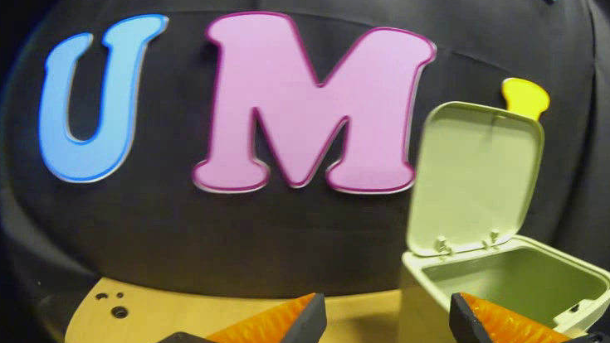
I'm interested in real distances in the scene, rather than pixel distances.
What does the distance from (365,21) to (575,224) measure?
68.8cm

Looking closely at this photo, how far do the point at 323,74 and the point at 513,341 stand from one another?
402 mm

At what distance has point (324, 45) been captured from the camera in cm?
36.3

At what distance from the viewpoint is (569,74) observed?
0.346 m

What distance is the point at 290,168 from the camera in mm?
409

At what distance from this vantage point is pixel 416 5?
0.342 m

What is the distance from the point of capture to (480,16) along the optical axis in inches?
12.99

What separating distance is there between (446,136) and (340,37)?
253 millimetres

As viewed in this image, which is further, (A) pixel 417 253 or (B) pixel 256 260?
(B) pixel 256 260

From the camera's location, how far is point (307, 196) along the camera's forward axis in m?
0.426

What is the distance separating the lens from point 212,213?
0.431 metres

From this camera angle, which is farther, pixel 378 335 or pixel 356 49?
pixel 378 335

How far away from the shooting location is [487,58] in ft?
1.167

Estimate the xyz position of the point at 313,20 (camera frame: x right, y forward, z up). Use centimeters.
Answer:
(-0.7, 35.1, 26.2)

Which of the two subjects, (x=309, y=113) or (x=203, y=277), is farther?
(x=203, y=277)

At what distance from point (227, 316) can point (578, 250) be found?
84.8cm

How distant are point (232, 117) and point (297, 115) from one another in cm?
9.9

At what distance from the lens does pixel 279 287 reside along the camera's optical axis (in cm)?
50.2

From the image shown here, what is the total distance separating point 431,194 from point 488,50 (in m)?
0.362

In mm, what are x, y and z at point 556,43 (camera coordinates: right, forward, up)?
(530, 329, 359)

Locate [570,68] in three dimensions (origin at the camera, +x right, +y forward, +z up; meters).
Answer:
(0.590, 0.342, 0.303)
